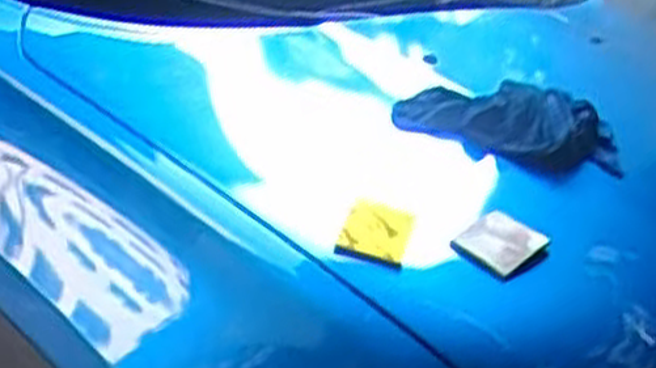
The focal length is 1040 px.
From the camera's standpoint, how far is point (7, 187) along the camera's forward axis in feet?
6.375

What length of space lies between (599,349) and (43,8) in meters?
0.830

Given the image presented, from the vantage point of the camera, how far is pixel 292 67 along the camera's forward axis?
5.187 feet

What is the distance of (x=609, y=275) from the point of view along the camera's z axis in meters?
1.184

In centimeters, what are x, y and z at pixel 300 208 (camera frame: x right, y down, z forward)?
(-5.0, 4.5, 186.8)

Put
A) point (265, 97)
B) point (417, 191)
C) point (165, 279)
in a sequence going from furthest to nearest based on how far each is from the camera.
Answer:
point (165, 279)
point (417, 191)
point (265, 97)

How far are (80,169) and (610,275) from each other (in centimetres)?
93.9

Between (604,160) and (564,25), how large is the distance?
3.377 feet

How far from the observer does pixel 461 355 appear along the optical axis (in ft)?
3.652

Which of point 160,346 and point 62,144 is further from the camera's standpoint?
point 62,144

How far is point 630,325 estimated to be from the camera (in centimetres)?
112.1

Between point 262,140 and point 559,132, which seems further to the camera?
point 262,140

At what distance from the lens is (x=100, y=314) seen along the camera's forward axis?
2.186 m

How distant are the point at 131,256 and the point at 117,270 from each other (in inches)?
4.50

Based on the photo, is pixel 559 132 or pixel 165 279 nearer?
pixel 559 132

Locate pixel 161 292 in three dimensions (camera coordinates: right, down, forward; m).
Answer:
(-0.330, 0.216, 2.057)

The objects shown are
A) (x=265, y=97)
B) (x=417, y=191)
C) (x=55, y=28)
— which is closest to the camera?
(x=55, y=28)

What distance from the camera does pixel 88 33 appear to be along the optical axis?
1.360 meters

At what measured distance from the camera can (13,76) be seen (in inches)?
55.57

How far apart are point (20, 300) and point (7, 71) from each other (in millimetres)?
339

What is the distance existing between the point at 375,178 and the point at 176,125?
459mm

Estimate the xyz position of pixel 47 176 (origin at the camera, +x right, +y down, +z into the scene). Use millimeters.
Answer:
(-490, -14, 1808)

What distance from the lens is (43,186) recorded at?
1833mm
